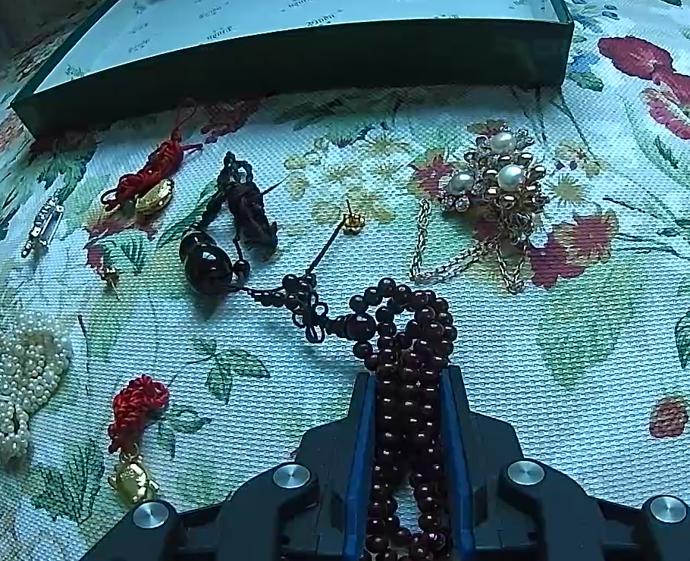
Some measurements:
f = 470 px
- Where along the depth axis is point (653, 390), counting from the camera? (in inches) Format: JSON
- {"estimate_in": 4.4}
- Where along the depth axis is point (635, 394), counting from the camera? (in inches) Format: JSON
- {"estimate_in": 4.5}
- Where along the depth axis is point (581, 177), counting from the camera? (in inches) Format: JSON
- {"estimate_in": 6.3}
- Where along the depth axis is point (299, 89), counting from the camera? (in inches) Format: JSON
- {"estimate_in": 8.5}
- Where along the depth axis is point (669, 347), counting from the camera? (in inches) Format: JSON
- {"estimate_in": 4.7}
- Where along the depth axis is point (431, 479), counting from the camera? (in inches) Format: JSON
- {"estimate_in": 4.1}
